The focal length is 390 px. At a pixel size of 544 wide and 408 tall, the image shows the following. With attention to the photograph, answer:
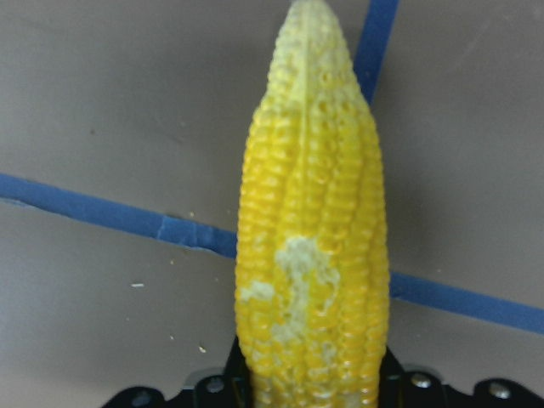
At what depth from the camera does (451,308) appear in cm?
16.5

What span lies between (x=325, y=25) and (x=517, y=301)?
13.7 centimetres

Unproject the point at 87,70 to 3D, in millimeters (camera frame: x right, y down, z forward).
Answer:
(-73, -52, 152)

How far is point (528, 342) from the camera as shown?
0.550 feet

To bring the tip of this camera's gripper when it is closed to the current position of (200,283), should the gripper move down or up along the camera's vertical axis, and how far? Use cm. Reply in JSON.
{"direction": "up", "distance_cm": 2.5}

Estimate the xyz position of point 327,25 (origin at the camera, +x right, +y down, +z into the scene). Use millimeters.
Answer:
(15, -53, 116)

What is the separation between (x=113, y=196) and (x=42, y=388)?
0.093 metres

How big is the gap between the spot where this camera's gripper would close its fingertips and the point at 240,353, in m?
0.040

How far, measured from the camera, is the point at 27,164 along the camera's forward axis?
0.156 metres

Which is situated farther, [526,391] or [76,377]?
[76,377]

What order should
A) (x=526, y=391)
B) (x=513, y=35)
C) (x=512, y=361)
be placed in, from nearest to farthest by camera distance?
(x=526, y=391) → (x=513, y=35) → (x=512, y=361)

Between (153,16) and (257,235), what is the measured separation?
0.096 m

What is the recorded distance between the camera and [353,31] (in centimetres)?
14.7

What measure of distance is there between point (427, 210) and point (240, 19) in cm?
10.4

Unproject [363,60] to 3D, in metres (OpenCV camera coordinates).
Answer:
(0.033, -0.054, 0.149)

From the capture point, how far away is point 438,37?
0.148 metres

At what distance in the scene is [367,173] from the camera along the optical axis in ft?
0.364

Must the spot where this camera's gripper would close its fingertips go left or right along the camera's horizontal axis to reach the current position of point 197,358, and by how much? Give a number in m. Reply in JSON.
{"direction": "left", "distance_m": 0.046}

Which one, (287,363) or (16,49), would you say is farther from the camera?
(16,49)

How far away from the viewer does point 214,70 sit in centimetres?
15.1

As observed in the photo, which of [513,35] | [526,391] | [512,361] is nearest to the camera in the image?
[526,391]

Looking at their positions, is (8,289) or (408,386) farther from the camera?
(8,289)

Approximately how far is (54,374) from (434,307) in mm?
166

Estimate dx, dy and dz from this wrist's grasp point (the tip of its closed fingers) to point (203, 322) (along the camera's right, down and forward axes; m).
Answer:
(-0.043, -0.008, 0.007)

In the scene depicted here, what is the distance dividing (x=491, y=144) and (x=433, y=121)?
0.025 meters

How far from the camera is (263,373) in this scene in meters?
0.116

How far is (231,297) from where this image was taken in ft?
0.544
